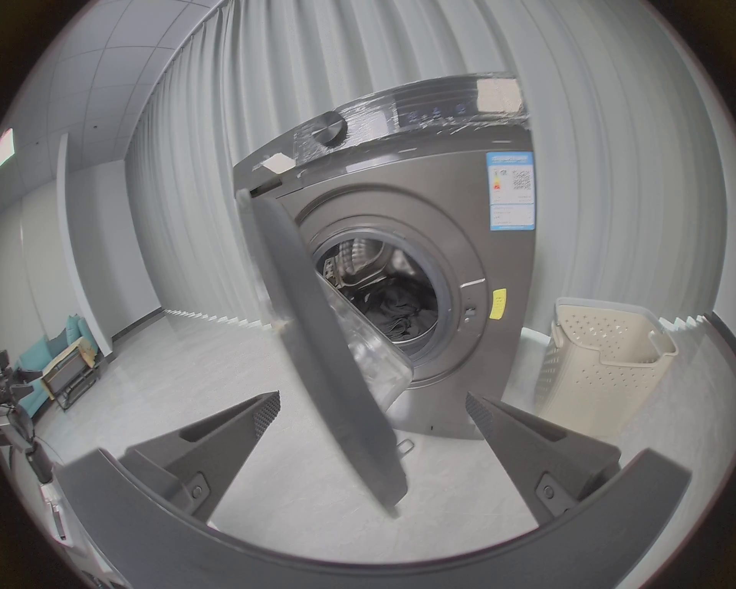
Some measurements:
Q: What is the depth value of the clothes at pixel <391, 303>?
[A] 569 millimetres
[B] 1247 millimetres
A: [A]
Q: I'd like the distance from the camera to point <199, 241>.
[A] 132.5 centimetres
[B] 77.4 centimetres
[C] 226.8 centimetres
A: [A]
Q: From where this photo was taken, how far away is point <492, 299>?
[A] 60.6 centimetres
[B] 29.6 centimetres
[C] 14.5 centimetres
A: [B]
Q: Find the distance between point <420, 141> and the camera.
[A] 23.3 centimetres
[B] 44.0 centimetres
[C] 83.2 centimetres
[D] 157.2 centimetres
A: [A]
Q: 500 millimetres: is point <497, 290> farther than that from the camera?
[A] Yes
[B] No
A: [B]
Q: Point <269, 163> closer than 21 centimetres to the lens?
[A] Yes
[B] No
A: [B]
